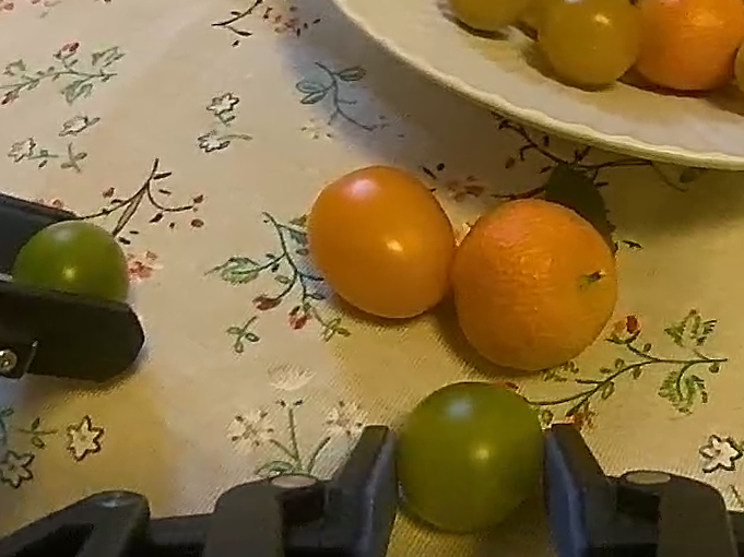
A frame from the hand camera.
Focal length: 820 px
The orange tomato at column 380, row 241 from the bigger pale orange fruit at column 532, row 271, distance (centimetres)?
Roughly 3.4 centimetres
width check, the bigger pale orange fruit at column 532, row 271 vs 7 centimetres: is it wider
Nope
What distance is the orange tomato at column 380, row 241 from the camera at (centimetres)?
Roughly 17.7 centimetres
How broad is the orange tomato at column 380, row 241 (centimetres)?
Roughly 3.1 centimetres
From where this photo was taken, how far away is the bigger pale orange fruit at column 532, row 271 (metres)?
Roughly 0.166 metres
